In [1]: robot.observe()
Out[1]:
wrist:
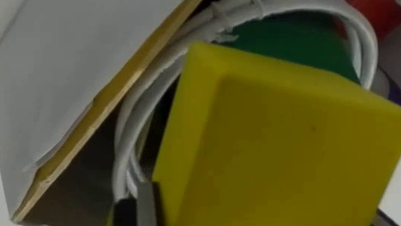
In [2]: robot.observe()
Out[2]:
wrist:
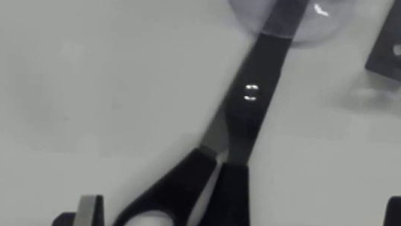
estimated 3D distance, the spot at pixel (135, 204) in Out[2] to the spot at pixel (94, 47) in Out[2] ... 5.5 cm
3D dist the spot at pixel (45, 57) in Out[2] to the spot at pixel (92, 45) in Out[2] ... 1.6 cm
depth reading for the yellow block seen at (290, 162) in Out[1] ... 13.5 cm
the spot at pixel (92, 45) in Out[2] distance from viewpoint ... 16.5 cm
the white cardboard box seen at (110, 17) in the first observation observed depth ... 18.7 cm
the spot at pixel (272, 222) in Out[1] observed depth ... 13.9 cm
